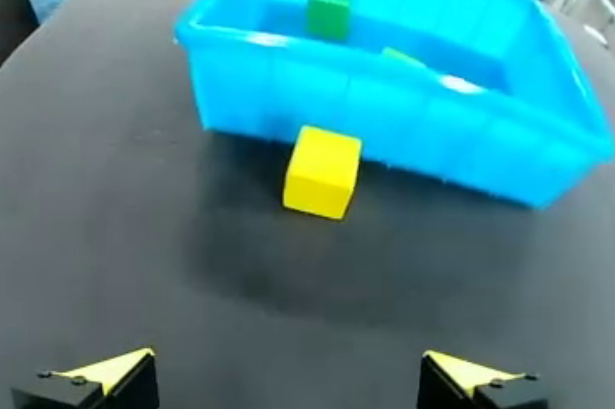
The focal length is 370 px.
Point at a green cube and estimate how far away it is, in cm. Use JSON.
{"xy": [330, 4], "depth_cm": 21.7}
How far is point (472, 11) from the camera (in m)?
0.227
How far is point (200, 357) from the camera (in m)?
0.149
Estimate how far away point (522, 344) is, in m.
0.159
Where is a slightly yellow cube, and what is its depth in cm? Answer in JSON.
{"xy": [323, 174], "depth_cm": 16.0}
